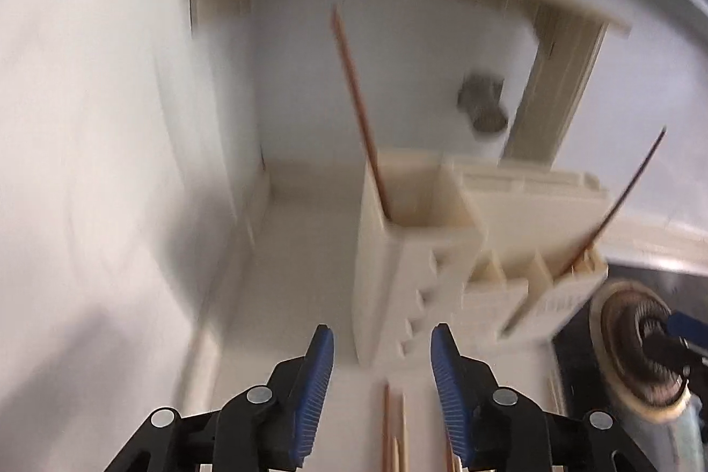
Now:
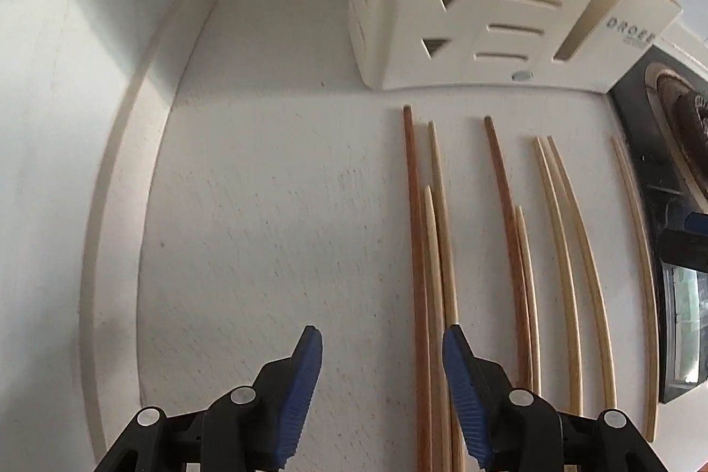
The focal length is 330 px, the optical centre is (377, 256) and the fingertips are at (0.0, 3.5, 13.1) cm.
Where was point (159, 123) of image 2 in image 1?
[214, 363]
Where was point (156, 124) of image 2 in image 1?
[212, 366]
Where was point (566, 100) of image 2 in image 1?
[513, 357]
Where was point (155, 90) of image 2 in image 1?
[211, 337]
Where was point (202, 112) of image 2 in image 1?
[245, 360]
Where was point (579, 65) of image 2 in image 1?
[520, 336]
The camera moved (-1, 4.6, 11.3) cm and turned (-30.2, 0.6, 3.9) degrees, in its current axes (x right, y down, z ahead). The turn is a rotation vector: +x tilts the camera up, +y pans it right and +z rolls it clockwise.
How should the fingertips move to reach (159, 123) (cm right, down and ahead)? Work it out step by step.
Same point in image 1: (214, 363)
Lens distortion: too large to triangulate
Depth by eye ≈ 16.6 cm
Right of the camera ≈ -14.1 cm
Down from the camera ≈ -8.6 cm
Offset = (right, down, depth) − fingertips = (-14.1, -8.6, 16.6) − (0.0, 3.5, 13.1) = (-14.1, -12.1, 3.5) cm
Would closing now pinch that exact spot? no
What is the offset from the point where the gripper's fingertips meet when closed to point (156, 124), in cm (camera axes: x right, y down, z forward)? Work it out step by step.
Same point in image 1: (212, 366)
Lens distortion: too large to triangulate
Depth by eye ≈ 16.4 cm
Right of the camera ≈ -14.2 cm
Down from the camera ≈ -8.5 cm
Offset = (right, down, depth) − fingertips = (-14.2, -8.5, 16.4) − (0.0, 3.5, 13.1) = (-14.2, -12.0, 3.3) cm
Would closing now pinch that exact spot? no
